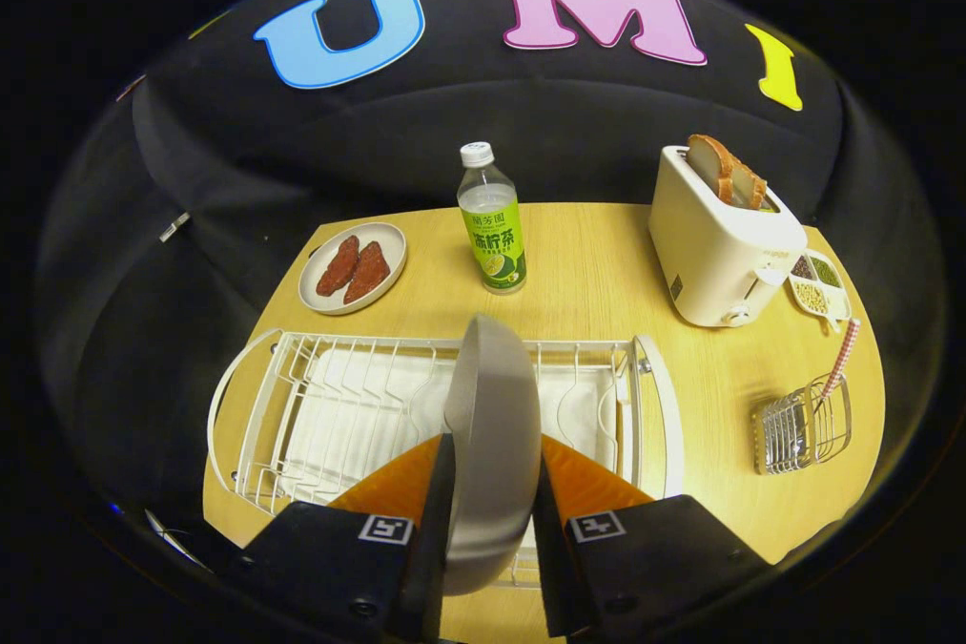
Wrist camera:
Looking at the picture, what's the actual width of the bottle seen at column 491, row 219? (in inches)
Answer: about 2.2 inches
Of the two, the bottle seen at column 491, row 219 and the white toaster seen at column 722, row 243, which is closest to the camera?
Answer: the white toaster
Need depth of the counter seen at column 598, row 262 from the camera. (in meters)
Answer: about 0.405 meters
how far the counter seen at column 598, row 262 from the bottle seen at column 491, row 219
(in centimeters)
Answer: about 18.3 centimeters
